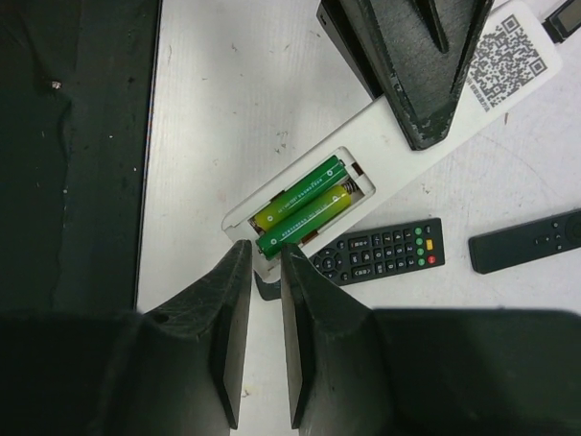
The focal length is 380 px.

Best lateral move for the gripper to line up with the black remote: right.
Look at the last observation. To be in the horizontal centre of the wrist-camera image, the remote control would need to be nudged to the left.
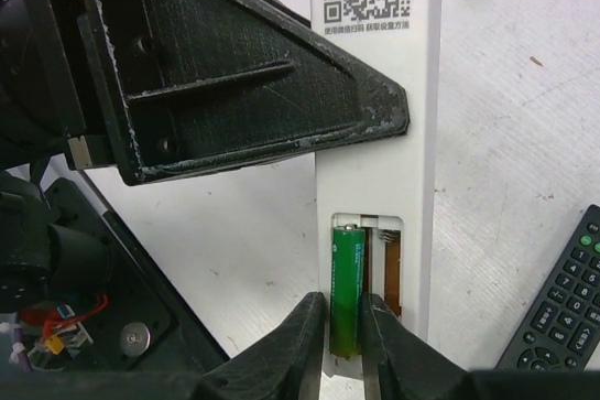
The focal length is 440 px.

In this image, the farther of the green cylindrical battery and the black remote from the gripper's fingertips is the black remote.
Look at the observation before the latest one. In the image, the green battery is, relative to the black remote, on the left.
